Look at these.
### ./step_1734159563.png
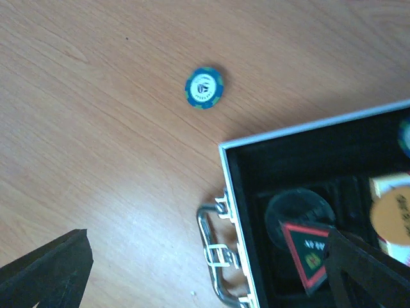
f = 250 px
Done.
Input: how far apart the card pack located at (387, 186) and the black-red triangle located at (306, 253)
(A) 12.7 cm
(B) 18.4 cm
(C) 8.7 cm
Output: (C) 8.7 cm
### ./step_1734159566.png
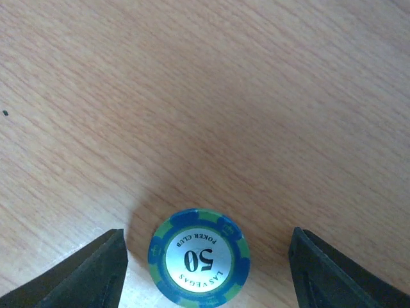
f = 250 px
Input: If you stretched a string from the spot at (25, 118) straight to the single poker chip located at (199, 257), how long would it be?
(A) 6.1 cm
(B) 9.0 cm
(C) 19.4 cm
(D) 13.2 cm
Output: (B) 9.0 cm
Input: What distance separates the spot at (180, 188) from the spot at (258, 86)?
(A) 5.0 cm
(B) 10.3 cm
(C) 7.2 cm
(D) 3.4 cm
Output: (A) 5.0 cm
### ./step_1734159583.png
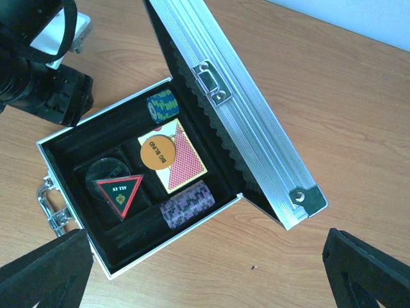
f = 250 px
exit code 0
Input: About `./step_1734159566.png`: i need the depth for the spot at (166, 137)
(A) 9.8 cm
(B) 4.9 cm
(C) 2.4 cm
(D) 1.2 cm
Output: (A) 9.8 cm
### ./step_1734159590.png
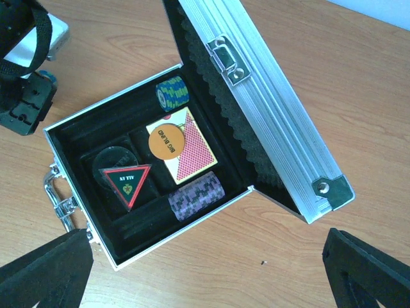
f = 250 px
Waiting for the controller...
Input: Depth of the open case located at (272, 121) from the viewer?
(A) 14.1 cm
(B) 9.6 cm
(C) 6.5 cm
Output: (A) 14.1 cm
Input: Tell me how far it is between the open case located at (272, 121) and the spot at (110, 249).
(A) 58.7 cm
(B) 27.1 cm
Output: (B) 27.1 cm
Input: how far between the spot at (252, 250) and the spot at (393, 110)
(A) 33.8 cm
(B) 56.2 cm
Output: (A) 33.8 cm
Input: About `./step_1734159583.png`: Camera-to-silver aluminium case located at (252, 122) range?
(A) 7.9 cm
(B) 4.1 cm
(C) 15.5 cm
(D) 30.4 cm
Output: (C) 15.5 cm
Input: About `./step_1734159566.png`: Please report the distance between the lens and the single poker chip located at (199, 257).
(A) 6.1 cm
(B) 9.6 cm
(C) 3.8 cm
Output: (B) 9.6 cm
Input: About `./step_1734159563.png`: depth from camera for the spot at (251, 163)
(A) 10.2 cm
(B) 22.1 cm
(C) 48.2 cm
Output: (B) 22.1 cm
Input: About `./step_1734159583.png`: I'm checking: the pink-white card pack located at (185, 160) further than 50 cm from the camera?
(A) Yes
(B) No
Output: (B) No
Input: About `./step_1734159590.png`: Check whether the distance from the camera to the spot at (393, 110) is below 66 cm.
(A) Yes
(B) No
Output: (A) Yes
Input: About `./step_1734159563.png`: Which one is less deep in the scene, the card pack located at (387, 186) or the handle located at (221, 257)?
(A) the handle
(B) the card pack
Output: (B) the card pack
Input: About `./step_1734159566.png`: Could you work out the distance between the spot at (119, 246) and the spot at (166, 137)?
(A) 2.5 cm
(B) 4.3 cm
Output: (B) 4.3 cm
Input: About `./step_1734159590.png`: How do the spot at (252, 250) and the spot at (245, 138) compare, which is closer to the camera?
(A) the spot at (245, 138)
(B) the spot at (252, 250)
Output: (A) the spot at (245, 138)
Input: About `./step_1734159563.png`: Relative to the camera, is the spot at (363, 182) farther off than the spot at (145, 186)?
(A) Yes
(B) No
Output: (B) No
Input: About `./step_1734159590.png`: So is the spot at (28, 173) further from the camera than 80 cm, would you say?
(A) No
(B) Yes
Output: (A) No
